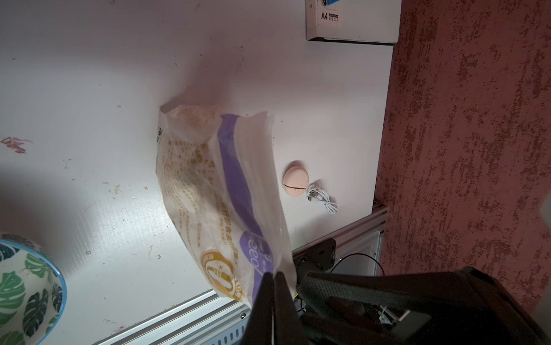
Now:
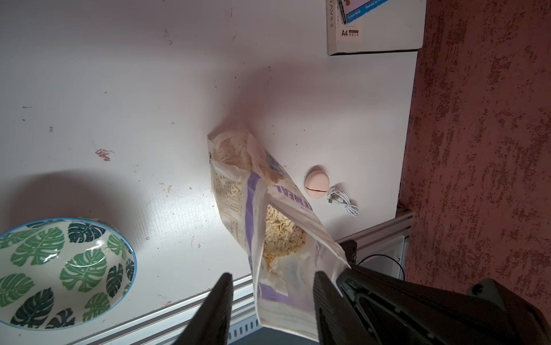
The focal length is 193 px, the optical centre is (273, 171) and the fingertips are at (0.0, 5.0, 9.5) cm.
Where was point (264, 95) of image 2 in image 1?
[236, 78]
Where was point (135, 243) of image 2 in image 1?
[70, 259]
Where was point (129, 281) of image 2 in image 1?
[56, 312]
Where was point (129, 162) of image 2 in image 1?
[56, 155]
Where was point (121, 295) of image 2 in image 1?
[43, 332]
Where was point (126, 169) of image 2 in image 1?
[53, 164]
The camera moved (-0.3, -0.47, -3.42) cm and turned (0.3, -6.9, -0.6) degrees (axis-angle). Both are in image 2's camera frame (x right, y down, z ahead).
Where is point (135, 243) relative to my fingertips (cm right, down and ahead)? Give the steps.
Match in image 1: (70, 259)
Lens distortion: small
With the camera's turn undone = (70, 259) rotated by (-0.3, 6.9, 0.6) degrees = (112, 249)
Parallax in x = 112 - 135 = -23 px
Pixels from centre = 112 - 273 = -161 px
Depth = (focal length * move right - pixels from centre * move ahead) / parallax = (193 * (-0.3) - (-161) * (-3.42)) / (-23) = (-57.9 - 550.62) / (-23) = -608.52 / (-23) = 26.5 cm
Right of the camera: about -18.9 cm
Down from the camera: about 9.2 cm
From the fingertips = (right, down, depth) - fingertips = (-18.9, 9.2, 26.5) - (0.0, 5.0, 9.5) = (-18.9, 4.2, 17.0) cm
If I closed now, would that point be between the fingertips? no
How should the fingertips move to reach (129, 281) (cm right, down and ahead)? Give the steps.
Match in image 1: (56, 312)
Lens distortion: small
With the camera's turn undone = (56, 312) rotated by (-0.3, 6.9, 0.6) degrees = (101, 295)
Parallax in x = 101 - 129 = -28 px
Pixels from centre = 101 - 273 = -172 px
Depth = (focal length * move right - pixels from centre * move ahead) / parallax = (193 * (-0.3) - (-172) * (-3.42)) / (-28) = (-57.9 - 588.24) / (-28) = -646.14 / (-28) = 23.1 cm
Right of the camera: about -17.2 cm
Down from the camera: about 12.3 cm
From the fingertips = (right, down, depth) - fingertips = (-17.2, 12.3, 23.1) - (0.0, 5.0, 9.5) = (-17.2, 7.3, 13.6) cm
If I closed now, would that point be between the fingertips? no
